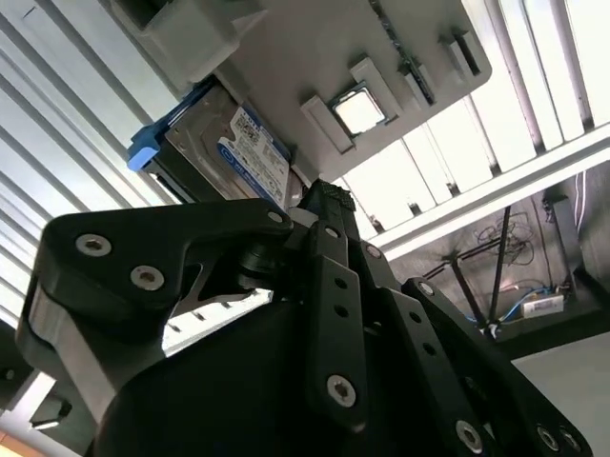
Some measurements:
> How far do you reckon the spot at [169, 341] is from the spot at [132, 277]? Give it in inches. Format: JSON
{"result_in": 18}
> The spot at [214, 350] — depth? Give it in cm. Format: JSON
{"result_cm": 7}
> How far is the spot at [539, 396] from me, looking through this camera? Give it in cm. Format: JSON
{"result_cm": 9}
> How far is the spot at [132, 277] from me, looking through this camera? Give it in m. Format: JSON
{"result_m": 0.07}
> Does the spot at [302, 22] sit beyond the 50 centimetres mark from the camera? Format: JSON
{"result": false}
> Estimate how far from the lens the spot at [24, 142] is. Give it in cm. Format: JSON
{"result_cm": 34}
